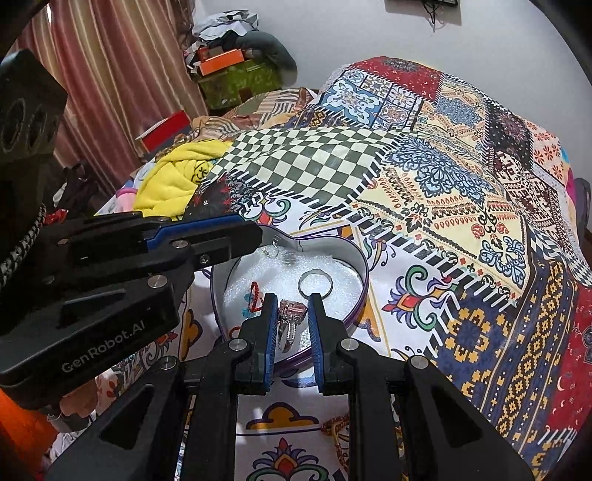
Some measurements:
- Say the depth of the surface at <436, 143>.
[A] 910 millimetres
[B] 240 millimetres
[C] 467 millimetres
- B
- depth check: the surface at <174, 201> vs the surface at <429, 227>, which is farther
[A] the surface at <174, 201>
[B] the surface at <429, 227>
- A
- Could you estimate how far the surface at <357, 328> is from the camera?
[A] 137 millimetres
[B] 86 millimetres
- A
